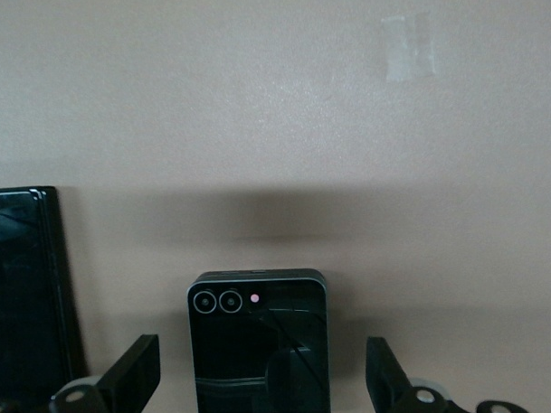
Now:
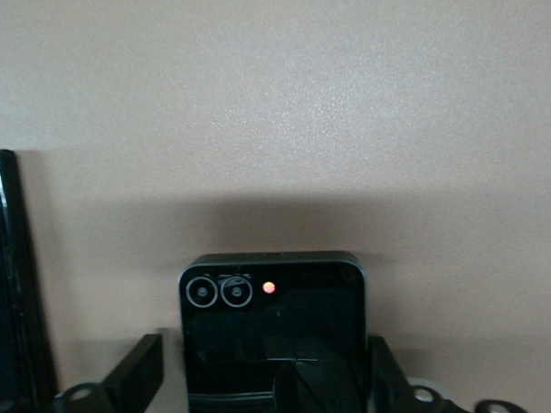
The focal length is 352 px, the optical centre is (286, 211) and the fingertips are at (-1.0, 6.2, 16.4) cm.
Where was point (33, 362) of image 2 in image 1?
[70, 347]
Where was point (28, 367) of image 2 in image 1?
[66, 351]
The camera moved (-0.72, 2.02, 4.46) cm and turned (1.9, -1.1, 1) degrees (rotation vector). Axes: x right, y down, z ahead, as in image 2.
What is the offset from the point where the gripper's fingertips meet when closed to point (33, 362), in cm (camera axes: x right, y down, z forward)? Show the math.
In image 1: (70, 347)
Lens distortion: small
With the camera's turn undone = (70, 347) rotated by (-1.9, 1.1, -1) degrees = (79, 363)
Disparity in x = 79 - 33 = 46 px
Pixels from centre = 79 - 286 = -207 px
Depth = (focal length × move right - pixels from centre × move ahead) / disparity = (352 × (-0.72) - (-207) × 4.46) / 46 = (-253.44 - (-923.22)) / 46 = 669.78 / 46 = 14.6 cm
Right of the camera ≈ -10.6 cm
Down from the camera ≈ 6.4 cm
Offset = (right, down, depth) - fingertips = (-10.6, 6.4, 14.6) - (-1.0, 6.2, 16.4) = (-9.6, 0.2, -1.8) cm
Is that point where the fingertips would close? no
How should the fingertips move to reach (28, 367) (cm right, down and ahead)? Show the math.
In image 1: (66, 351)
Lens distortion: small
With the camera's turn undone = (66, 351) rotated by (-1.9, 1.1, -1) degrees = (75, 367)
Disparity in x = 75 - 28 = 47 px
Pixels from centre = 75 - 286 = -211 px
Depth = (focal length × move right - pixels from centre × move ahead) / disparity = (352 × (-0.72) - (-211) × 4.46) / 47 = (-253.44 - (-941.06)) / 47 = 687.62 / 47 = 14.6 cm
Right of the camera = (x - centre x) × depth / focal length = (28 - 286) × 14.6 / 352 = -10.7 cm
Down from the camera = (y - centre y) × depth / focal length = (367 - 211) × 14.6 / 352 = 6.5 cm
Offset = (right, down, depth) - fingertips = (-10.7, 6.5, 14.6) - (-1.0, 6.2, 16.4) = (-9.7, 0.3, -1.8) cm
Is that point where the fingertips would close? no
